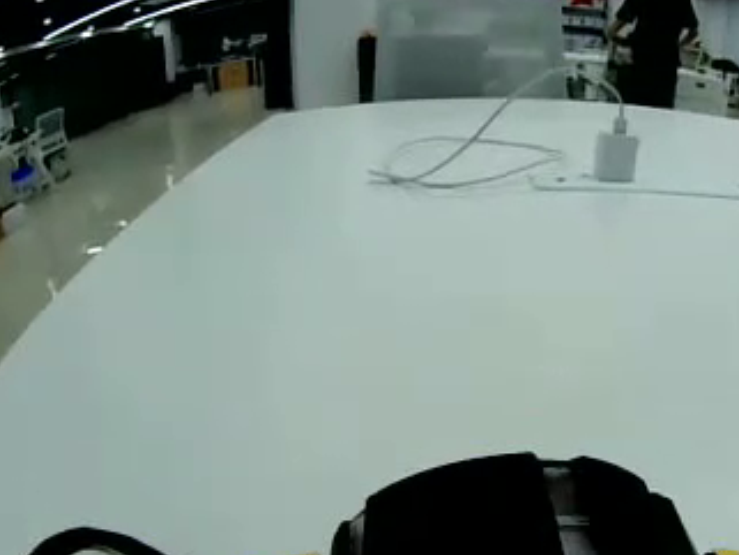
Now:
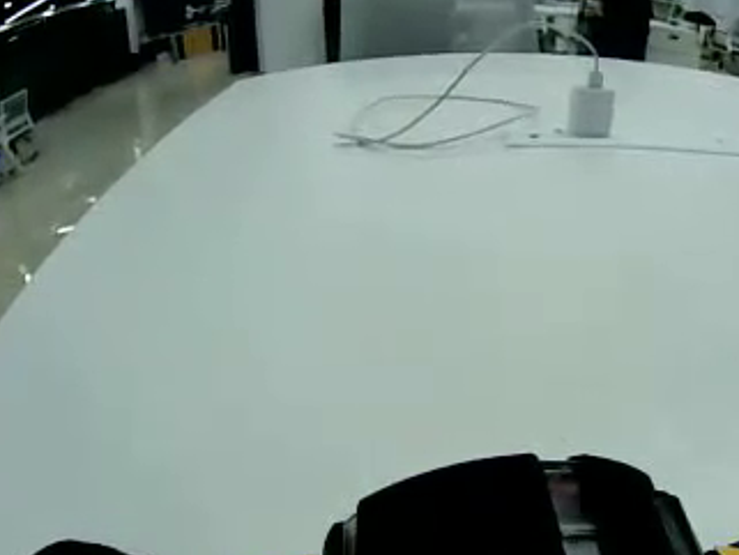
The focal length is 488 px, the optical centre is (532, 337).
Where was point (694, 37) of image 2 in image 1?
[720, 86]
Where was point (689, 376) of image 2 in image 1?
[703, 408]
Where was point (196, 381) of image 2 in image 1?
[222, 392]
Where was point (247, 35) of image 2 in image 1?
[282, 71]
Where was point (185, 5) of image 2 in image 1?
[222, 38]
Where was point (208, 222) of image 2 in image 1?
[241, 246]
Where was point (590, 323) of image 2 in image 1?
[608, 356]
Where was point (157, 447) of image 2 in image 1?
[179, 451]
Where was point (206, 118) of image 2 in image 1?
[241, 149]
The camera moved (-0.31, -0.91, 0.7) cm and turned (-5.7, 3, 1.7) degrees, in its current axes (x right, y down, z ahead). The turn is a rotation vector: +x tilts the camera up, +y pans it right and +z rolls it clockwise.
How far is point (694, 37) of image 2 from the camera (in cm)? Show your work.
Same point in image 1: (720, 86)
Lens distortion: too large to triangulate
Depth by eye ≈ 279.9 cm
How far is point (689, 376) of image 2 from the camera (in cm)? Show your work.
Same point in image 1: (703, 408)
Lens distortion: too large to triangulate
Depth by eye ≈ 22.1 cm
